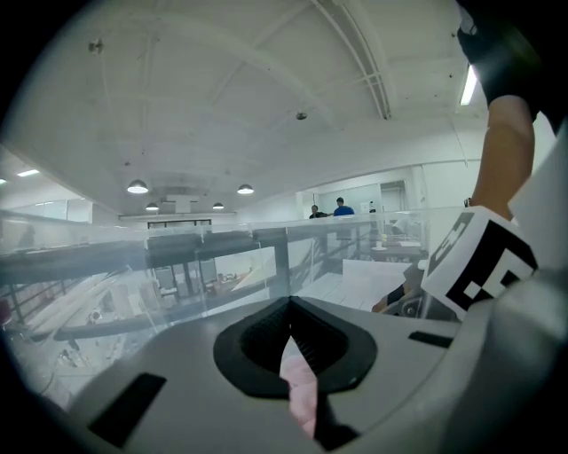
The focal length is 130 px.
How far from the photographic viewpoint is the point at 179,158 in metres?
3.272

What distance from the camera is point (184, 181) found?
453.7 cm

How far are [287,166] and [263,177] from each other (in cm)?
124.1

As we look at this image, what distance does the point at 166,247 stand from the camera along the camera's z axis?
0.237 metres

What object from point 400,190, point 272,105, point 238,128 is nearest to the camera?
point 272,105

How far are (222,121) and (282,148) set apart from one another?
1.998m

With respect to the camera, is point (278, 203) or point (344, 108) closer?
point (344, 108)

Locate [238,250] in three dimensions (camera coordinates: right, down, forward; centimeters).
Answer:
(-13.0, 6.0, 35.2)

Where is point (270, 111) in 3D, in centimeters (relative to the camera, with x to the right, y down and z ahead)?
(-35.2, -262.8, 242.4)

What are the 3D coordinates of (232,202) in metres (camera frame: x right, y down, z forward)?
(-2.757, -1.356, 6.647)

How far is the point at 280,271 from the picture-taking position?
44.9 centimetres

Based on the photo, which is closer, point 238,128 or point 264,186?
point 238,128

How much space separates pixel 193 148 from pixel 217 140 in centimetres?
79.6

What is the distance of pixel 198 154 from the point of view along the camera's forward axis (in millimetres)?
3411

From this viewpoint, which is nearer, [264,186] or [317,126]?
[317,126]

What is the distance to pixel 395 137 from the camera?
218.7cm

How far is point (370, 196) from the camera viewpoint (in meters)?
4.325

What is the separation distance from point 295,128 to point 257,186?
112.88 inches

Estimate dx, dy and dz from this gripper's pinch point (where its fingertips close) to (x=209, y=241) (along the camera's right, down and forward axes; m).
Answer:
(-0.196, -0.021, 0.191)

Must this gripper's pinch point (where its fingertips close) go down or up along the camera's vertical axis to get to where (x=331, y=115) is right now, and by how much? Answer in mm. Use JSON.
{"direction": "up", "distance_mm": 2747}

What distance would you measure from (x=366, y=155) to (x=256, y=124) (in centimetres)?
278.1

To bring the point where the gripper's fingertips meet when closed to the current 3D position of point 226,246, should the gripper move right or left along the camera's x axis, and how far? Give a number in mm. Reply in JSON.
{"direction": "left", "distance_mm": 162}

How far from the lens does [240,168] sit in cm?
468.4

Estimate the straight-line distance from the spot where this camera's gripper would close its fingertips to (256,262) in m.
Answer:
0.299

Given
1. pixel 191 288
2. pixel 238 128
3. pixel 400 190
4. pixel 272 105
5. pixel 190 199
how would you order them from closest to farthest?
1. pixel 191 288
2. pixel 272 105
3. pixel 238 128
4. pixel 400 190
5. pixel 190 199

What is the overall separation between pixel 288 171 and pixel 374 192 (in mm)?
3135

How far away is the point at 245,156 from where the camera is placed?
403.9 centimetres
